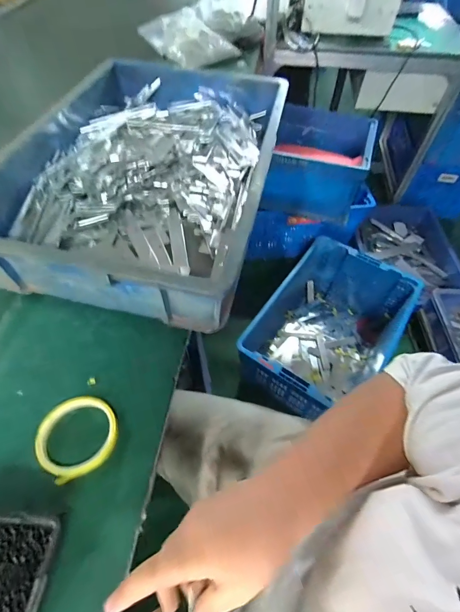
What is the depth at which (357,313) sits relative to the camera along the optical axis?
1.340 m

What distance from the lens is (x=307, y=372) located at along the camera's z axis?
1.196m

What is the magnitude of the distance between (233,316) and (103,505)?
1134mm

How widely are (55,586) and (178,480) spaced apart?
0.239 meters

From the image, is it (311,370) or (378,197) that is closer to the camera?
(311,370)

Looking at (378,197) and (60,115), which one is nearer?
(60,115)

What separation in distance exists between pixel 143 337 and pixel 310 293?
107.5 cm

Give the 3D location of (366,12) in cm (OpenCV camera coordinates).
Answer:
(49.3, -106.1, 113.5)

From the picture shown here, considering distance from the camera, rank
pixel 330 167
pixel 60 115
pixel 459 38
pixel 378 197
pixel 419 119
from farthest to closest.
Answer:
pixel 378 197, pixel 419 119, pixel 459 38, pixel 330 167, pixel 60 115

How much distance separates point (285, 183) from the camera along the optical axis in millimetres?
1212

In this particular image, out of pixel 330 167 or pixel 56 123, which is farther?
pixel 330 167

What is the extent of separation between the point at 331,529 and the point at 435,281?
1519 mm

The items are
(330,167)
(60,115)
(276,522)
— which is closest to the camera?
(276,522)

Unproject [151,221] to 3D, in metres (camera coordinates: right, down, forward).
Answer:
(-0.149, -0.162, 0.599)

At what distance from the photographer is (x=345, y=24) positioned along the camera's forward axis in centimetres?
119.9

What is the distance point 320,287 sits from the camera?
1404 millimetres

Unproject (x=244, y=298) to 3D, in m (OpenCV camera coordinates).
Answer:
(0.070, -0.033, 1.490)

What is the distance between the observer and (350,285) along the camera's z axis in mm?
1307

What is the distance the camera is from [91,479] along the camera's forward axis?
375mm

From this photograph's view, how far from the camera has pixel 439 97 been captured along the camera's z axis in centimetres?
125.6

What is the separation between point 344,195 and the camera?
3.800 ft

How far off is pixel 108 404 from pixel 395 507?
1.095ft

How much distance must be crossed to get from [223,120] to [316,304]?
0.926 metres
